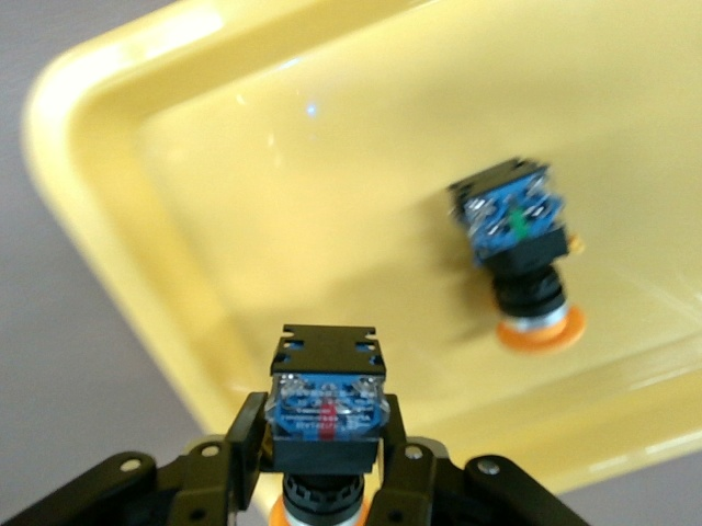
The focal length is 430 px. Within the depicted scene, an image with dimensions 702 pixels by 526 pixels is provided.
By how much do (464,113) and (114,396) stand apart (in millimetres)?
217

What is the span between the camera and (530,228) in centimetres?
16.5

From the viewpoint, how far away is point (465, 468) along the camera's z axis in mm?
109

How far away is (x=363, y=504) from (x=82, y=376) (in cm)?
15.7

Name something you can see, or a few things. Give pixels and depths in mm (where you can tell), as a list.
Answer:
- orange-yellow cap (293, 516)
- yellow tray (219, 185): 178 mm

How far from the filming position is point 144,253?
16.4 centimetres

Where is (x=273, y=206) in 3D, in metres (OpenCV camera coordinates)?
(-0.035, -0.025, 0.184)

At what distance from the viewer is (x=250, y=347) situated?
0.21m

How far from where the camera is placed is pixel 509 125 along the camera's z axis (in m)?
0.18

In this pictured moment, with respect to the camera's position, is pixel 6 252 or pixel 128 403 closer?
pixel 6 252

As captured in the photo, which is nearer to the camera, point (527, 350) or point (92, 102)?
point (92, 102)

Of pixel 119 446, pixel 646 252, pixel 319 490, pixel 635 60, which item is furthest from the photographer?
pixel 119 446

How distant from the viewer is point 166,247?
17.5 cm

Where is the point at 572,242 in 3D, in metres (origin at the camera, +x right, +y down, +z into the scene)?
(0.089, -0.009, 0.172)

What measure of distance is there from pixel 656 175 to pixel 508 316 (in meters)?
0.09

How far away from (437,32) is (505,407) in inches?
7.52

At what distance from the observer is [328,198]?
184 mm

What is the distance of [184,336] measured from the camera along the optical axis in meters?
0.18
